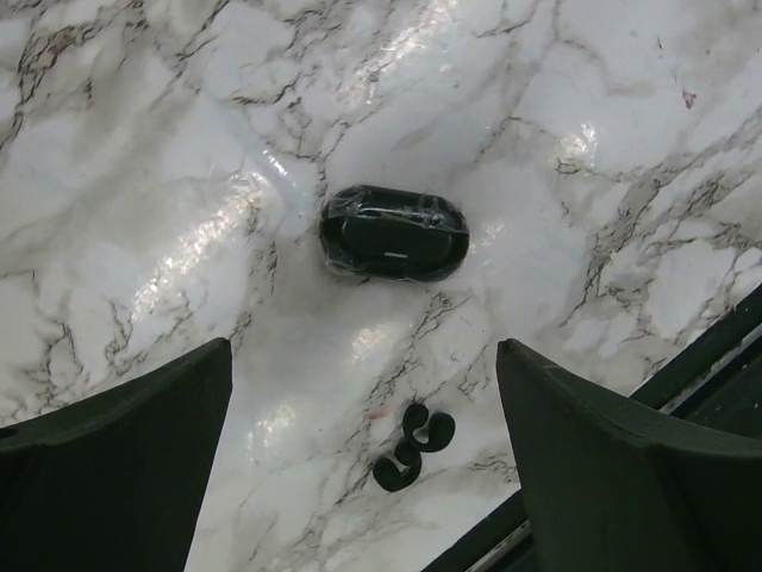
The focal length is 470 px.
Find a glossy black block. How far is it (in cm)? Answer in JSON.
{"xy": [389, 232], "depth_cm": 19.6}
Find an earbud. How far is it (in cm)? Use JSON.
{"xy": [441, 429], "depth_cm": 23.4}
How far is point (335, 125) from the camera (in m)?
0.208
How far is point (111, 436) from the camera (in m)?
0.083
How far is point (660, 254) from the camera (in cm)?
24.0
